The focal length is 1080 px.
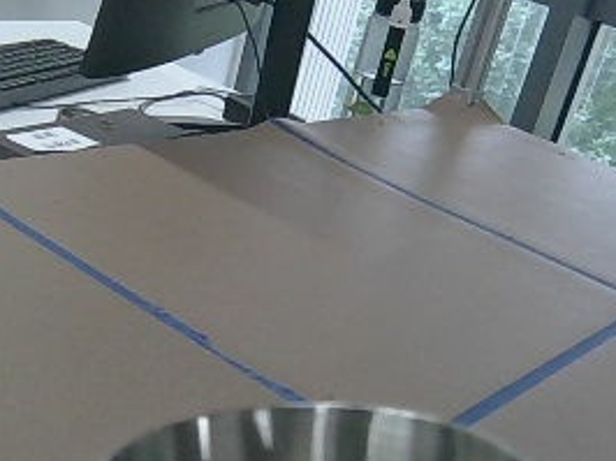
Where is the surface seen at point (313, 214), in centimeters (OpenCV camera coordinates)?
(0.4, -1.3, 86.3)

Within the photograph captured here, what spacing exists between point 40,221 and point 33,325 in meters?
0.149

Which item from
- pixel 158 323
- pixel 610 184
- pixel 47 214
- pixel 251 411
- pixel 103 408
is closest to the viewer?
pixel 251 411

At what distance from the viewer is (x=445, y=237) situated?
89.4 centimetres

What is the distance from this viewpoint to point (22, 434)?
0.480 m

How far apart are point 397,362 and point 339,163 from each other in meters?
0.383

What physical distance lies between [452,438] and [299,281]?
59.6cm

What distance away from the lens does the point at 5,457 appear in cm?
46.2

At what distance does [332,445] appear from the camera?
141 mm

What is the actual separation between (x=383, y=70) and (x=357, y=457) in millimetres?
1239

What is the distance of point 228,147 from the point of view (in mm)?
967

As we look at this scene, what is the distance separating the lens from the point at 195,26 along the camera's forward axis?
110.2cm

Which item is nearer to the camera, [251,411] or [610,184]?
[251,411]

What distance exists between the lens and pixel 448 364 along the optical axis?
670 millimetres

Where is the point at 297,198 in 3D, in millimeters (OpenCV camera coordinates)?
(-9, -26, 888)

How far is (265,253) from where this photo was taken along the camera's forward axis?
0.759 meters

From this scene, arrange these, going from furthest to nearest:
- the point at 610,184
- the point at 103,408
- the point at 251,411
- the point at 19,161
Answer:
the point at 610,184
the point at 19,161
the point at 103,408
the point at 251,411

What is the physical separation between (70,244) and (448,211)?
394 mm

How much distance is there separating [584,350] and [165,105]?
0.783 meters

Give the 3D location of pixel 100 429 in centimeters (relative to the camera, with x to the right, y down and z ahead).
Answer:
(-9.8, 9.5, 50.2)

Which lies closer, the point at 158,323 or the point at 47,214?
the point at 158,323

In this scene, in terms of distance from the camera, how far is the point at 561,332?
0.772 metres

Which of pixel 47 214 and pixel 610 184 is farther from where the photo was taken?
pixel 610 184
